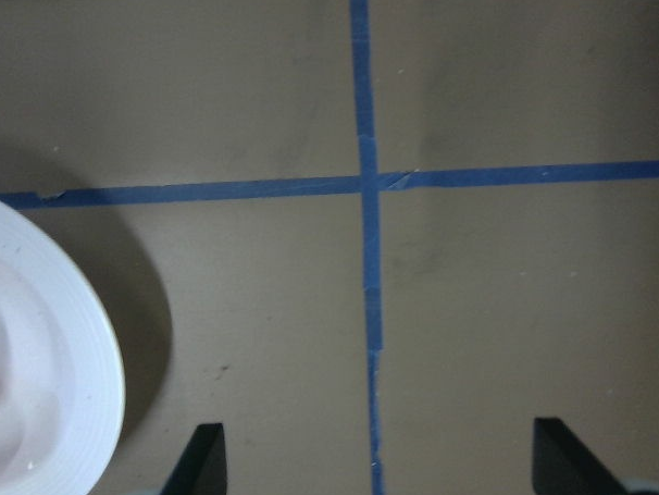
Prompt: Which is farther away in this picture, point (44,286) or point (241,468)?
Response: Point (241,468)

Prompt: What's the distance to point (335,218) from the camera position?
Response: 0.289 m

Prompt: I'd like the distance from the camera to point (126,118).
Response: 0.281 m

Prompt: camera to point (289,192) distance pls
Response: 0.287 m

Prompt: From this vantage point, how far off is point (393,372)?
Response: 0.309 m

